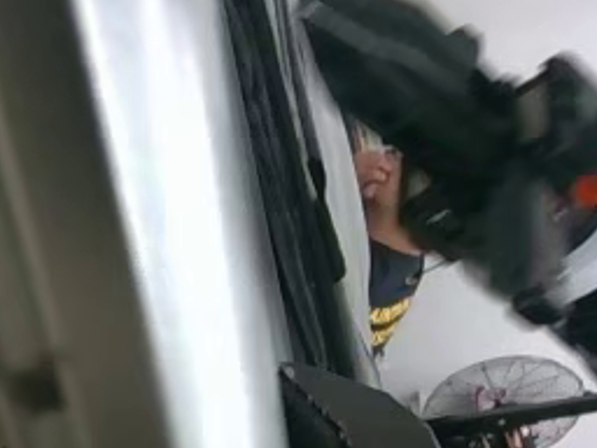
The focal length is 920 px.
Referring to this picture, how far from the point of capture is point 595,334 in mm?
317

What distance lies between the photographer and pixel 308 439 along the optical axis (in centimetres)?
7.0

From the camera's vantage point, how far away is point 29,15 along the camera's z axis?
4.5 cm

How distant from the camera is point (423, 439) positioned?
74 millimetres

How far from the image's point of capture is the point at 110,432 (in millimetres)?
50

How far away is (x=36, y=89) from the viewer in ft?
0.150
